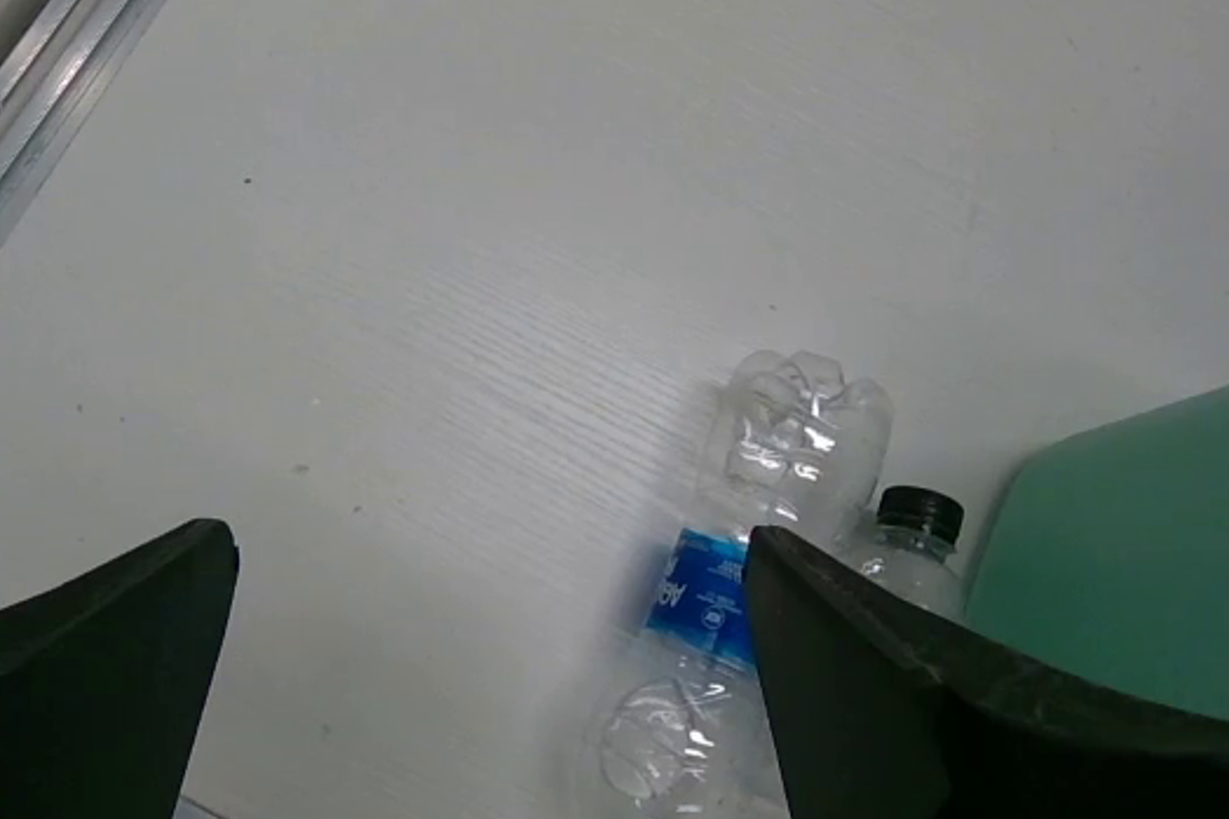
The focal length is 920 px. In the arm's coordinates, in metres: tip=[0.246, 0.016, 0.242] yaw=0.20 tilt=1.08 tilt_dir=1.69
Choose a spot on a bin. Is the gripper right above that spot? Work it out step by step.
Bin: at (1157, 547)
Where the gripper would land: (423, 589)
Gap right in the image ≈ 0.225 m
Gap up in the image ≈ 0.011 m
Image right, in the arm's axes = (cos(yaw), sin(yaw)) = (cos(0.20), sin(0.20)) = (0.980, 0.199)
Image up, in the arm's axes = (-sin(yaw), cos(yaw)) = (-0.199, 0.980)
Move = gap right · image right + gap up · image up = 0.225 · (0.980, 0.199) + 0.011 · (-0.199, 0.980) = (0.218, 0.056) m
New position = tip + move = (0.246, 0.016) + (0.218, 0.056) = (0.464, 0.072) m
Length of the move = √(0.218² + 0.056²) = 0.225 m
Lined up (within 0.02 m)? 0.225 ≥ 0.02, so no
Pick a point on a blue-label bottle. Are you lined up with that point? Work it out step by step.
Blue-label bottle: at (704, 597)
Where the gripper would land: (423, 589)
Gap right in the image ≈ 0.099 m
Gap up in the image ≈ -0.004 m
Image right, in the arm's axes = (cos(yaw), sin(yaw)) = (cos(0.20), sin(0.20)) = (0.980, 0.199)
Image up, in the arm's axes = (-sin(yaw), cos(yaw)) = (-0.199, 0.980)
Move = gap right · image right + gap up · image up = 0.099 · (0.980, 0.199) + (-0.004) · (-0.199, 0.980) = (0.098, 0.016) m
New position = tip + move = (0.246, 0.016) + (0.098, 0.016) = (0.344, 0.032) m
Length of the move = √(0.098² + 0.016²) = 0.099 m
Lined up (within 0.02 m)? 0.099 ≥ 0.02, so no
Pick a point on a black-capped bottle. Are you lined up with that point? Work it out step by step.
Black-capped bottle: at (915, 526)
Where the gripper would land: (423, 589)
Gap right in the image ≈ 0.192 m
Gap up in the image ≈ 0.024 m
Image right, in the arm's axes = (cos(yaw), sin(yaw)) = (cos(0.20), sin(0.20)) = (0.980, 0.199)
Image up, in the arm's axes = (-sin(yaw), cos(yaw)) = (-0.199, 0.980)
Move = gap right · image right + gap up · image up = 0.192 · (0.980, 0.199) + 0.024 · (-0.199, 0.980) = (0.183, 0.062) m
New position = tip + move = (0.246, 0.016) + (0.183, 0.062) = (0.429, 0.078) m
Length of the move = √(0.183² + 0.062²) = 0.193 m
Lined up (within 0.02 m)? 0.193 ≥ 0.02, so no
